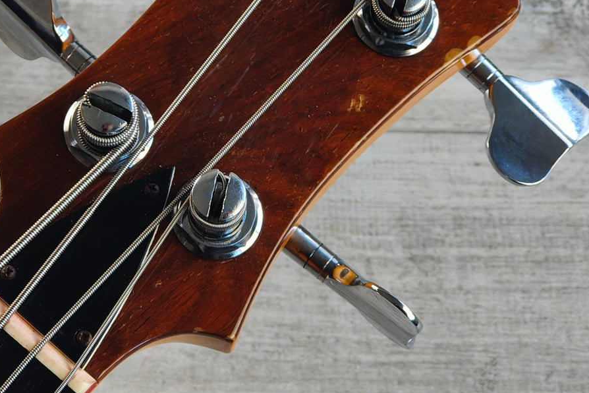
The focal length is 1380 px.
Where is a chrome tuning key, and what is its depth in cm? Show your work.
Location: (530, 120)
Edges: (461, 71), (570, 148)
Size in pixels = √((570 − 461)² + (148 − 71)²) = 133 px
True size ≈ 4.1 cm
Depth = focal length × true size / size in pixels = 1380 × 4.1 / 133 = 42.5 cm
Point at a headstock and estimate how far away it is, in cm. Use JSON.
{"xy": [276, 37], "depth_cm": 42.1}
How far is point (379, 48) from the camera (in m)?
0.418
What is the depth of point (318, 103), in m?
0.416
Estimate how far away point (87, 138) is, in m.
0.395
